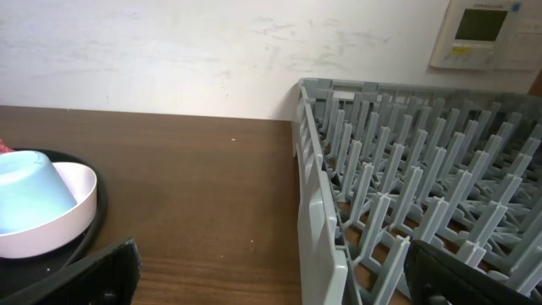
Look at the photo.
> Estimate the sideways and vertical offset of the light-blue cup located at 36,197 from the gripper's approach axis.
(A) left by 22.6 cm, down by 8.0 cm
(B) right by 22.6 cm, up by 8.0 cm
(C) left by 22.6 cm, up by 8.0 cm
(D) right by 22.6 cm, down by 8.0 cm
A
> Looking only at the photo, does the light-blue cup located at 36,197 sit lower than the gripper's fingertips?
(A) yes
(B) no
B
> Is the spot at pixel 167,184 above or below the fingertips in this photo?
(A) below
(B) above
B
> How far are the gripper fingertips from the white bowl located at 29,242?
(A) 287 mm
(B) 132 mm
A
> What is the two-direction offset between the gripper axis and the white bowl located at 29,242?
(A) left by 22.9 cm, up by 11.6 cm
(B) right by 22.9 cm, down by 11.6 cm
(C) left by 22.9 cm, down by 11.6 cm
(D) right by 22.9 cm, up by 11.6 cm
C
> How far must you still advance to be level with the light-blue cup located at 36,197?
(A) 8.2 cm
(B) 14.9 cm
B
